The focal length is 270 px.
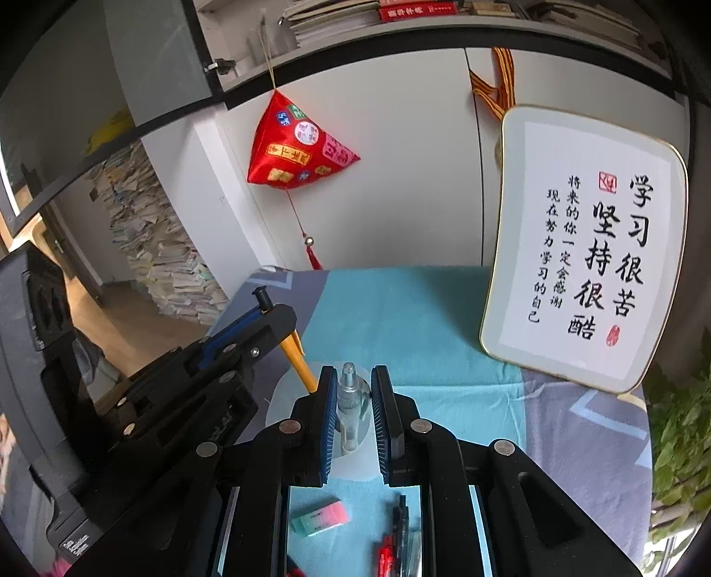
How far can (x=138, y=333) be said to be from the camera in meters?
1.427

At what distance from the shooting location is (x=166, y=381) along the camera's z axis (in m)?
0.123

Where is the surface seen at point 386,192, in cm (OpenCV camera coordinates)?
(6.5, -22.0, 50.8)

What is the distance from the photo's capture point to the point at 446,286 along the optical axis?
334 mm

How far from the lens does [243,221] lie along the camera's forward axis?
607mm

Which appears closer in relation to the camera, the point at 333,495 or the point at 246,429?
the point at 333,495

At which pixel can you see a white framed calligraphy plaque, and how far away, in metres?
[582, 249], 0.163 metres

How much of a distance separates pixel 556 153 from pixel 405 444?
0.766 ft

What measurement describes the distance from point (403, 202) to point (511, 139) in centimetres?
35.1

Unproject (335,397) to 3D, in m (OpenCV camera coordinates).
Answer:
(-0.007, 0.038, 0.106)

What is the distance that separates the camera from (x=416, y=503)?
172mm

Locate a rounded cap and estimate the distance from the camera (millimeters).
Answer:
[349,409], 116 millimeters

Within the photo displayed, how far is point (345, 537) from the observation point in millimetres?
161

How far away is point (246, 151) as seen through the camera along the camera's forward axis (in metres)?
0.510

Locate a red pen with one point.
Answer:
[387, 555]

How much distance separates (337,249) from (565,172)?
543mm

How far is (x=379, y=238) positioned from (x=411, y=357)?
1.242ft

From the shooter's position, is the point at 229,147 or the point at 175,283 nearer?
the point at 229,147

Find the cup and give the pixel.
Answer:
(286, 393)

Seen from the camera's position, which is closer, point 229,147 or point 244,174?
point 229,147

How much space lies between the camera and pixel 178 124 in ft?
1.368
